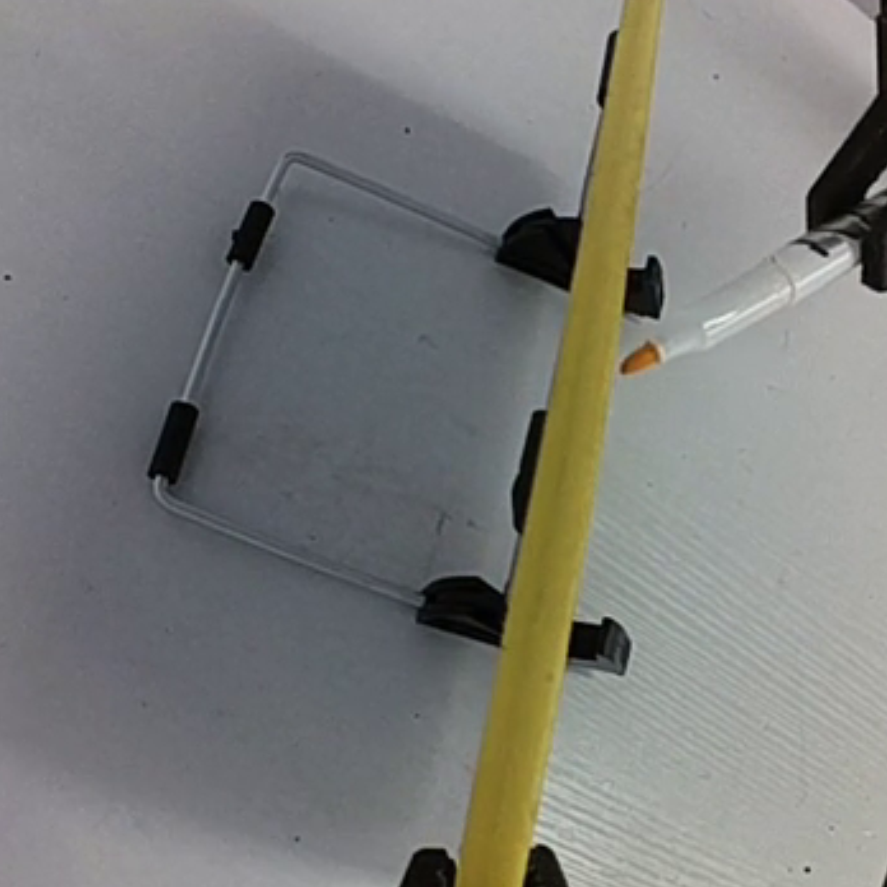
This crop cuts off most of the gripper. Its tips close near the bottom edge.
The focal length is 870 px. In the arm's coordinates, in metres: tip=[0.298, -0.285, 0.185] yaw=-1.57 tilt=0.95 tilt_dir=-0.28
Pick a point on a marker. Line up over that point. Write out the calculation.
Marker: pixel (809, 261)
Where the gripper would land: (286, 837)
Error right in the image ≈ 0.056 m
Error up in the image ≈ 0.097 m
Image right, in the arm's axes = (cos(yaw), sin(yaw)) = (cos(-1.57), sin(-1.57)) = (0.001, -1.000)
Image up, in the arm's axes = (-sin(yaw), cos(yaw)) = (1.000, 0.001)
Move = error right × image right + error up × image up = 0.056 × (0.001, -1.000) + 0.097 × (1.000, 0.001) = (0.097, -0.056) m
New position = tip + move = (0.298, -0.285) + (0.097, -0.056) = (0.395, -0.341) m
Length of the move = √(0.097² + (-0.056)²) = 0.112 m
Lined up before the move (within 0.02 m)? 0.112 ≥ 0.02, so no
